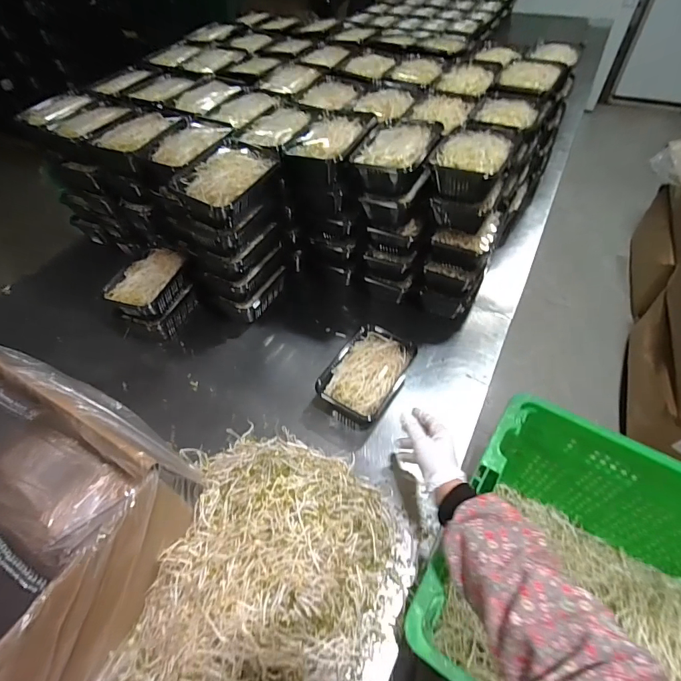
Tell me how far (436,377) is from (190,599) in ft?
1.728

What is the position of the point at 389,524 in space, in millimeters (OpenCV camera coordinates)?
(74, 276, 603)

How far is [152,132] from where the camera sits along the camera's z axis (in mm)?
809

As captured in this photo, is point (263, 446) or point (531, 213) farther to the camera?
point (531, 213)

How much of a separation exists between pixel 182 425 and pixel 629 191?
7.887 feet

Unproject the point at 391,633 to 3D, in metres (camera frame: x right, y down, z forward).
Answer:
(0.067, 0.382, 0.521)

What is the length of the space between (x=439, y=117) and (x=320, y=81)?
0.329m

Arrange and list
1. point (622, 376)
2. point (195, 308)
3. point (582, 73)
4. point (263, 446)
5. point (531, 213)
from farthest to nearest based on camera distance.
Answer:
point (582, 73), point (622, 376), point (531, 213), point (195, 308), point (263, 446)

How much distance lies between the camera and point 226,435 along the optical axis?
0.716m

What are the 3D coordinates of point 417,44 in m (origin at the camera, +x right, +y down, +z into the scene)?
(0.203, -0.779, 1.054)

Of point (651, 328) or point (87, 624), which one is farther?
point (651, 328)

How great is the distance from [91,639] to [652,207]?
2565 millimetres

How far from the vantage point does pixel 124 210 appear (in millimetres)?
897

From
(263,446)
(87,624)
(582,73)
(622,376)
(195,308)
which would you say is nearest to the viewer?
(87,624)

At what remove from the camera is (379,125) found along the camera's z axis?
757mm

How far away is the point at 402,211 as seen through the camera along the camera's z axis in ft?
2.379

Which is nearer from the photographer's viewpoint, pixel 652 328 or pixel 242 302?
pixel 242 302

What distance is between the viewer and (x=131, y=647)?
51.9 centimetres

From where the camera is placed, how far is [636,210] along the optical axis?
2075mm

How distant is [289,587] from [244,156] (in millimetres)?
679

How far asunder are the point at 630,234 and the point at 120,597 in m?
2.588

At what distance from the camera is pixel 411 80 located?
0.916 meters

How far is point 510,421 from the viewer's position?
2.000ft
